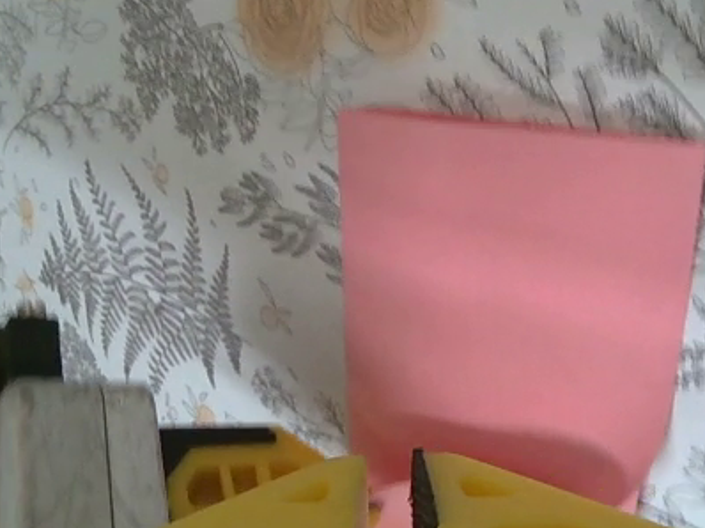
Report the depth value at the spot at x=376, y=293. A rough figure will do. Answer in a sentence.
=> The spot at x=376, y=293 sits 8 inches from the camera.
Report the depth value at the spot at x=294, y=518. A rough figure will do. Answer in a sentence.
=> The spot at x=294, y=518 sits 3 inches from the camera.
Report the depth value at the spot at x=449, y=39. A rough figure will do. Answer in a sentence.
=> The spot at x=449, y=39 sits 7 inches from the camera.
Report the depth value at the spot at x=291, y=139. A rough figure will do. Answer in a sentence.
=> The spot at x=291, y=139 sits 9 inches from the camera.
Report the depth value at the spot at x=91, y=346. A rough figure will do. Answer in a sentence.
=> The spot at x=91, y=346 sits 13 inches from the camera.
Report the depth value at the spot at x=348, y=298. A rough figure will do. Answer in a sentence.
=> The spot at x=348, y=298 sits 9 inches from the camera.
